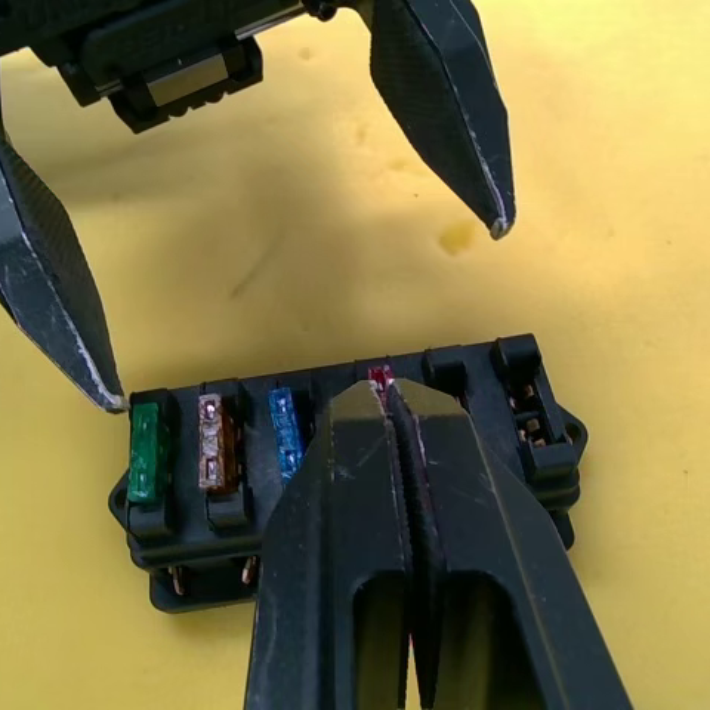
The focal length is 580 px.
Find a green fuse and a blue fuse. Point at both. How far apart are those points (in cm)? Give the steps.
Green fuse: pixel (150, 432), depth ≈ 11.9 cm
Blue fuse: pixel (281, 398), depth ≈ 12.2 cm
Difference across the image ≈ 2.8 cm
Depth difference = 12.2 − 11.9 = 0.3 cm
Distance = √(difference across the image² + depth difference²) = √(2.8² + 0.3²) = 2.8 cm
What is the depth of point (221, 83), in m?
0.141
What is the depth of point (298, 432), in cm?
12.0
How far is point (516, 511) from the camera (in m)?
0.066
